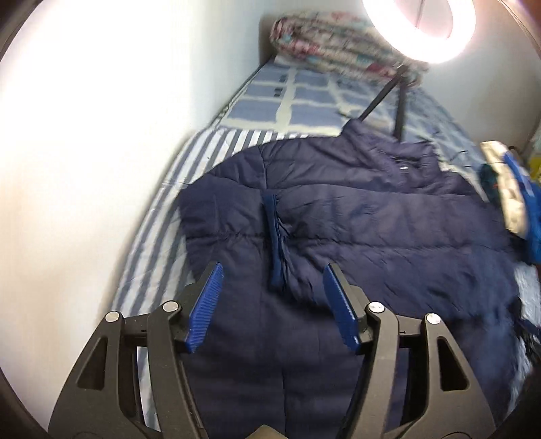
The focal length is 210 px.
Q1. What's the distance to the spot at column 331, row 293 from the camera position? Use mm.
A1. About 95 millimeters

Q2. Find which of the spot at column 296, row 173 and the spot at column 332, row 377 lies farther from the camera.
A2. The spot at column 296, row 173

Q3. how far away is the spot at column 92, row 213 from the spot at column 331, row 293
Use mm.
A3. About 245 millimeters

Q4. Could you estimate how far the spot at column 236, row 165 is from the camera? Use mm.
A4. About 293 millimeters

